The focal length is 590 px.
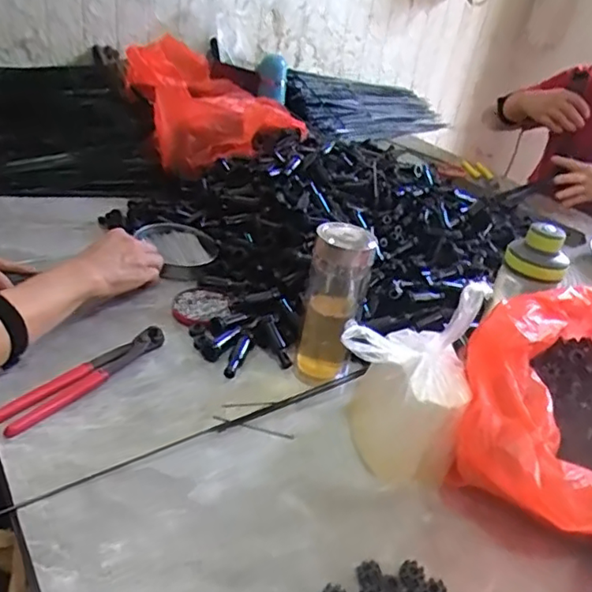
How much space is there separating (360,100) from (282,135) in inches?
26.06

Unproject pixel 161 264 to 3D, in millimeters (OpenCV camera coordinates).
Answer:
(-176, -42, 775)

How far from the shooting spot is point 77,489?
502 mm

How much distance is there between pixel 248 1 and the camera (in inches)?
60.24

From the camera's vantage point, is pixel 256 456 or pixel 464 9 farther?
pixel 464 9

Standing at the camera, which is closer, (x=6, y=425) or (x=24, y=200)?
(x=6, y=425)

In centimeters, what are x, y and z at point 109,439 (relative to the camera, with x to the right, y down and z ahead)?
(-17.6, 13.5, 55.9)

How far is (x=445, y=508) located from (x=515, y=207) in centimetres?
86.7

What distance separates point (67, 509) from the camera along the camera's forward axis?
19.07 inches

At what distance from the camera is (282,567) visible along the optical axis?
46.5cm

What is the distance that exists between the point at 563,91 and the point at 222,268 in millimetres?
903

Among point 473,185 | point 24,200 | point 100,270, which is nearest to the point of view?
point 100,270

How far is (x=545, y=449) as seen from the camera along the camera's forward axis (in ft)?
1.583

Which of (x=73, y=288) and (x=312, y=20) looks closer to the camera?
(x=73, y=288)

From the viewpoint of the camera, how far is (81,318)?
27.70 inches

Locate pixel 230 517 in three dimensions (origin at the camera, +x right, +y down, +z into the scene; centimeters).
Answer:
(-5.5, 18.8, 50.2)

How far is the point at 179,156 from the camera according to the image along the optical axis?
3.532 ft

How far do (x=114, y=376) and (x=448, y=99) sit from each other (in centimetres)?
181.8

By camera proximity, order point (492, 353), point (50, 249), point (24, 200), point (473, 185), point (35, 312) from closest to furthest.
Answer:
point (492, 353)
point (35, 312)
point (50, 249)
point (24, 200)
point (473, 185)

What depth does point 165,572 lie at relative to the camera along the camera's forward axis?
45.1 centimetres

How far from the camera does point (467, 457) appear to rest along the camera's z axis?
518 millimetres

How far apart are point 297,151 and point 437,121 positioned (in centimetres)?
83.1

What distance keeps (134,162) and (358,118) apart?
76.4 cm
